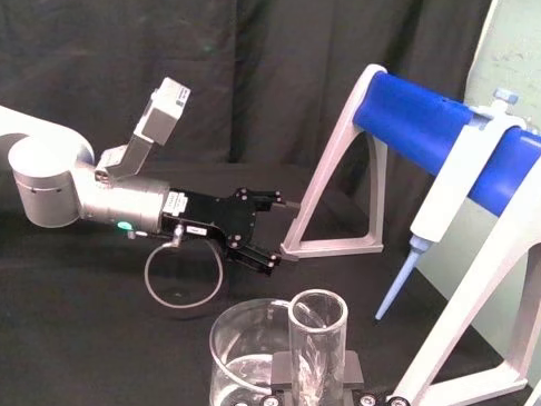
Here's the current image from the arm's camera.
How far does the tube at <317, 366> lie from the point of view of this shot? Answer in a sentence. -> The camera is separated from the tube at <317, 366> by 12.4 cm.
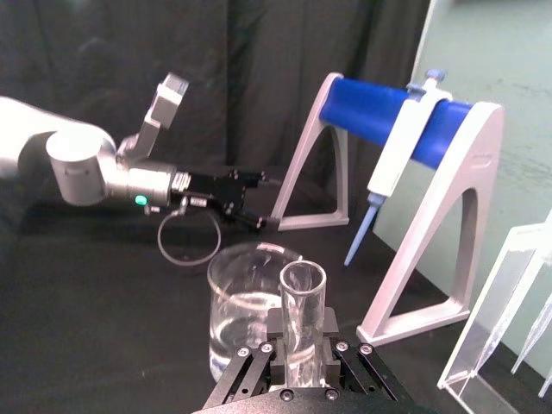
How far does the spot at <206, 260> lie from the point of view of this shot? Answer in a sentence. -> The camera is separated from the spot at <206, 260> by 46.9 cm.
